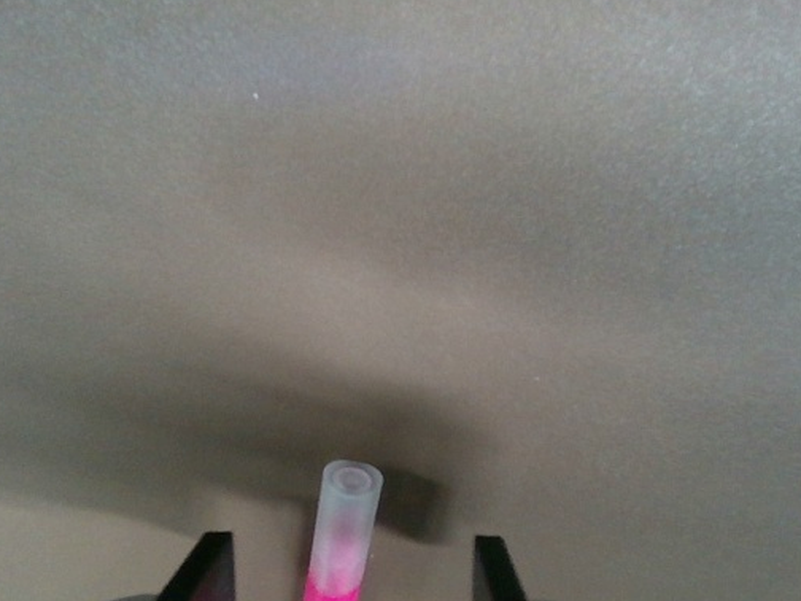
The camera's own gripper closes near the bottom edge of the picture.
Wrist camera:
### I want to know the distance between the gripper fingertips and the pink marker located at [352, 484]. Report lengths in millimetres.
It's 30 mm.

